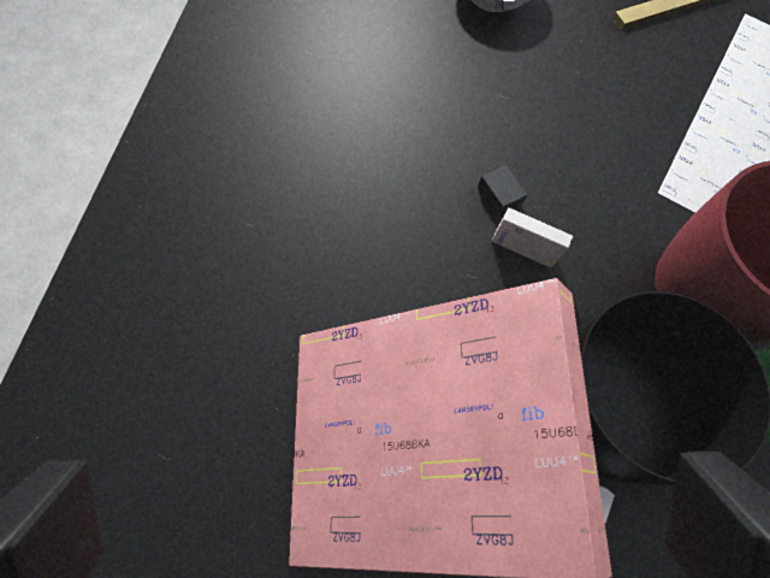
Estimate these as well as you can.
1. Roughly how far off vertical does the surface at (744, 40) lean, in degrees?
90 degrees
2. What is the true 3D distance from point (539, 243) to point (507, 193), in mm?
63 mm
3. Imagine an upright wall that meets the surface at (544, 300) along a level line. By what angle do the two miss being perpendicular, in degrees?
38 degrees
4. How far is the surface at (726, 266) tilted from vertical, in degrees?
0 degrees
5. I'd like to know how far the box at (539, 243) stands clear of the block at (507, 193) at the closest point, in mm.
15 mm
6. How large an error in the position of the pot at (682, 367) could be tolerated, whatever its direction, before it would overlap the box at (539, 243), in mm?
66 mm
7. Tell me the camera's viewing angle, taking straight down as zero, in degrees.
22 degrees
